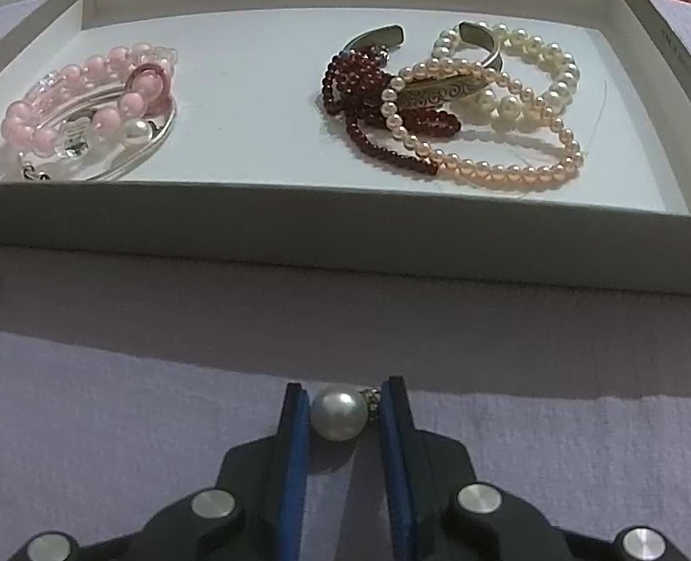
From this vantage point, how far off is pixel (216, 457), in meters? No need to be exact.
Looks like 0.12 meters.

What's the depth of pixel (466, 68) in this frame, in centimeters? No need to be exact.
Somewhere near 18 centimeters.

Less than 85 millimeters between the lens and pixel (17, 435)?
Nope

